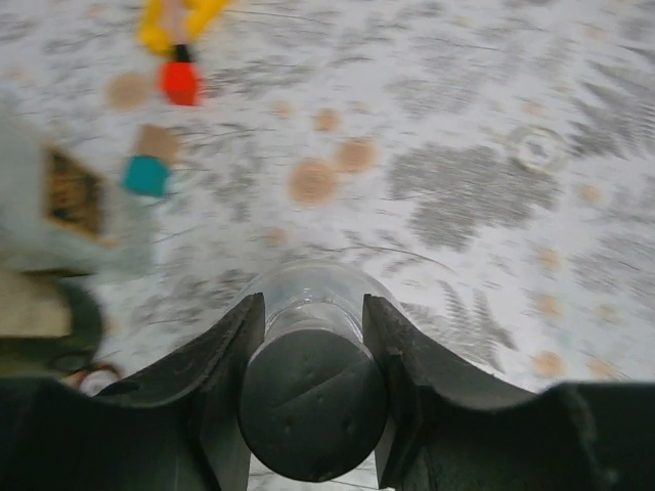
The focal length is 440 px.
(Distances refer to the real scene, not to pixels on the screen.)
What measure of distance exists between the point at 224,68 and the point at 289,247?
6.62 inches

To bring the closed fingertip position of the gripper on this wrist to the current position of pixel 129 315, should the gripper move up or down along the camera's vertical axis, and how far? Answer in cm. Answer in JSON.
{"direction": "down", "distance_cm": 3.4}

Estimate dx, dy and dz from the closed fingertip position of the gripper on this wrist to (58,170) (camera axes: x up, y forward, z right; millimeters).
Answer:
(60, 80, -139)

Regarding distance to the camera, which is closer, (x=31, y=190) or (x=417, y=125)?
(x=31, y=190)

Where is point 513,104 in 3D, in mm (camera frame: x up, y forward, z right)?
(114, 355, 150)

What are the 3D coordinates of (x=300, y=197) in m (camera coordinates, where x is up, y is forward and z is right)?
(0.038, 0.349, -0.022)

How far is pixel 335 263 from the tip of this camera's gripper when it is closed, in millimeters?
187

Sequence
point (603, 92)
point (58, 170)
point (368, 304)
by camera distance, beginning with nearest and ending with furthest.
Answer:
point (368, 304)
point (58, 170)
point (603, 92)

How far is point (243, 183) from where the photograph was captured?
1.162ft

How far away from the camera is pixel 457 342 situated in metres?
0.319

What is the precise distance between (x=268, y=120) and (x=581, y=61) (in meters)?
0.262

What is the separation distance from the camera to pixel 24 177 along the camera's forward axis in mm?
203

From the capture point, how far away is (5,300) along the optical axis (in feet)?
0.781

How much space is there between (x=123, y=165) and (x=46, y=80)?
0.114 metres

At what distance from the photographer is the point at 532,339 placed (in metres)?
0.316

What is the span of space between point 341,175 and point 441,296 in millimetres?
121

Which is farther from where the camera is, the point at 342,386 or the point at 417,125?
the point at 417,125

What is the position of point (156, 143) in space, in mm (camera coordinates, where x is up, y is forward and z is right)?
(79, 339, -132)

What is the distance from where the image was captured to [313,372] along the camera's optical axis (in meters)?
0.095

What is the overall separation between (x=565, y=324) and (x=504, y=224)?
85 millimetres

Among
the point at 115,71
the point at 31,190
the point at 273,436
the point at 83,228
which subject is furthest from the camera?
the point at 115,71

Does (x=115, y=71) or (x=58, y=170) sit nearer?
(x=58, y=170)

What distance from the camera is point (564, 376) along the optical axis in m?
0.310

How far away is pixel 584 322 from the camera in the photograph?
31.7 cm

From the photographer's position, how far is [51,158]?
224 mm

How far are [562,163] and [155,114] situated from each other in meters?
0.334

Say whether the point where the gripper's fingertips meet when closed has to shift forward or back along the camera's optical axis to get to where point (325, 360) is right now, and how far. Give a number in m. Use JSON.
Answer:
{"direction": "back", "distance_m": 0.053}
